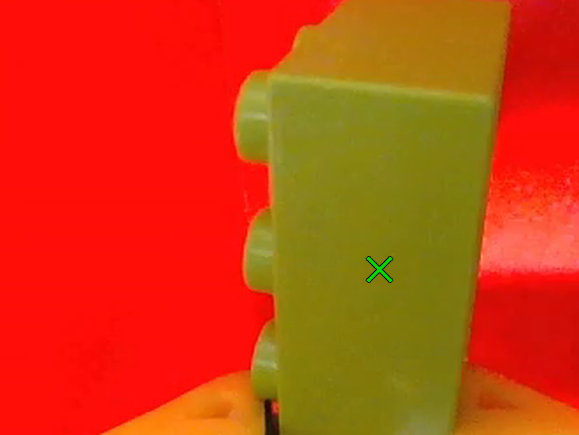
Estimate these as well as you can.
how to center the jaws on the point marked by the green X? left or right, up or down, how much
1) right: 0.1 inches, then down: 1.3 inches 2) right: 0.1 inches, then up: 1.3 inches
2)
